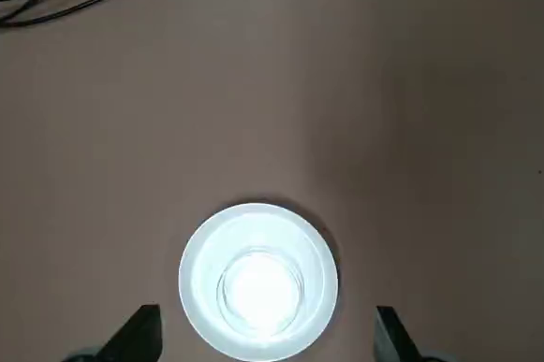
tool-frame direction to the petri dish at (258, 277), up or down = Down.
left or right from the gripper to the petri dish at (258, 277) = Left.
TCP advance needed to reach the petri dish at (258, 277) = 267 mm.
